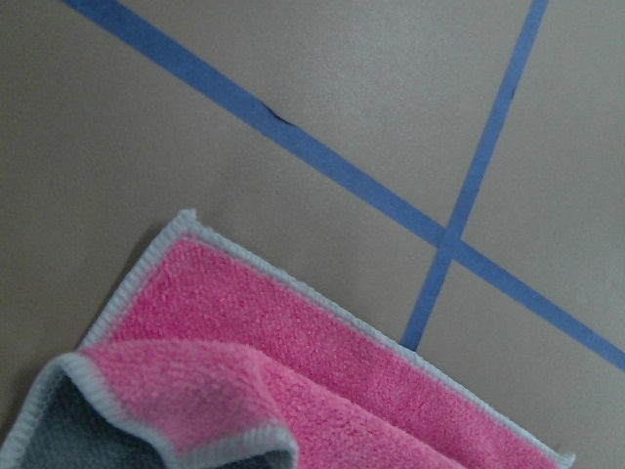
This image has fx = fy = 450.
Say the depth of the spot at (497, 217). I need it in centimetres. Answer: ~21.9 cm
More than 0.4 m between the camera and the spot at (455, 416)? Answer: no
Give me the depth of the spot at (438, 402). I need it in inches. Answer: ~7.9 in
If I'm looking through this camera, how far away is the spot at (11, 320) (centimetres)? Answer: ~13.1 cm
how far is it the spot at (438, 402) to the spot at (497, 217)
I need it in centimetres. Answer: ~9.1 cm
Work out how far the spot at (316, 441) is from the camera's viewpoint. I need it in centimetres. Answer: ~16.8 cm
